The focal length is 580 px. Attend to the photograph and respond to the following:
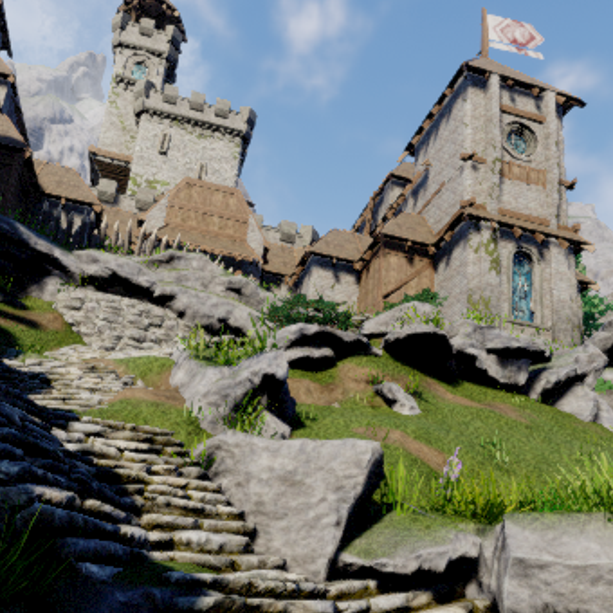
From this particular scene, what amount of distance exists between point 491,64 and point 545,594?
1428 inches

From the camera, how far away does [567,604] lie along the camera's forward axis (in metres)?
5.47

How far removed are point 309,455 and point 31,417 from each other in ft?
11.3

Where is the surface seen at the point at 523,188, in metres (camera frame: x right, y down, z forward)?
(10.92, -5.66, 31.59)

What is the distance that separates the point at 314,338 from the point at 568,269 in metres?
20.2

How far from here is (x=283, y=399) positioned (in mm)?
10569

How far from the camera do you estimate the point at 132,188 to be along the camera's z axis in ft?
180

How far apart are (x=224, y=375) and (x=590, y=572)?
22.1ft

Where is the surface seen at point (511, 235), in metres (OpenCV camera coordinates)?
(9.95, -3.21, 30.07)

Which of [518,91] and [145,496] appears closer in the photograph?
[145,496]

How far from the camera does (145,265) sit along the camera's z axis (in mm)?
21819

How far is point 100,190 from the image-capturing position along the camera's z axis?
47059 millimetres

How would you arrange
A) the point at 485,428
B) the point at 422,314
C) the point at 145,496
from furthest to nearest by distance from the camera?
the point at 422,314, the point at 485,428, the point at 145,496

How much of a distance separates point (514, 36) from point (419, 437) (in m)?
36.4

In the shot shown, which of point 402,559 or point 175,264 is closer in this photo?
point 402,559

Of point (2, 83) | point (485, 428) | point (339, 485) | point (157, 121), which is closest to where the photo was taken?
point (339, 485)

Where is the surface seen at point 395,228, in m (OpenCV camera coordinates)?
(4.63, -3.87, 32.11)

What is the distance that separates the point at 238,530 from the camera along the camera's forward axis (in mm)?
6499

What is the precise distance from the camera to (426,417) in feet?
43.0

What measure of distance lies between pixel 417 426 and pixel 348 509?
19.1 ft

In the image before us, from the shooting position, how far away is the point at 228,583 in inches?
179

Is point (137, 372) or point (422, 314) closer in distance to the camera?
point (137, 372)

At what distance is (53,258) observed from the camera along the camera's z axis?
1951 cm
